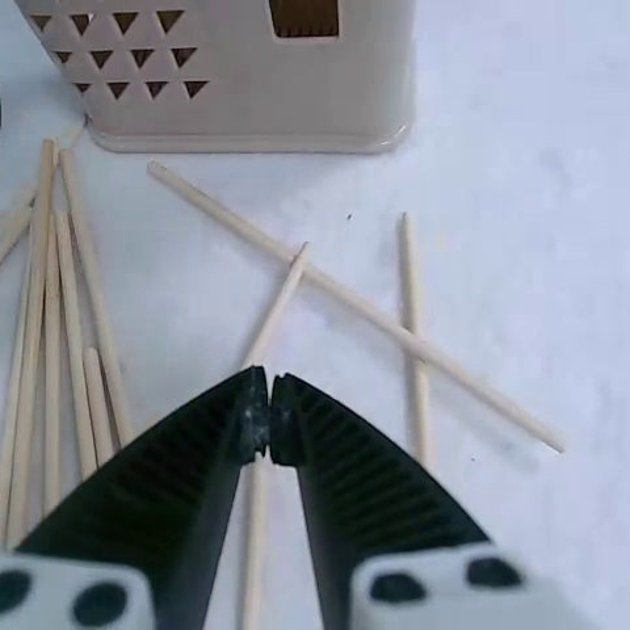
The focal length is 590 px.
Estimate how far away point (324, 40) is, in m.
0.206
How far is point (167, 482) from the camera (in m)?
0.099
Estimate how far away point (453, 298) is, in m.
0.222
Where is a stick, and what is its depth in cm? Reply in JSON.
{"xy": [411, 341], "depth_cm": 21.6}
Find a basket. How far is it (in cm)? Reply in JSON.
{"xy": [171, 75], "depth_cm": 22.9}
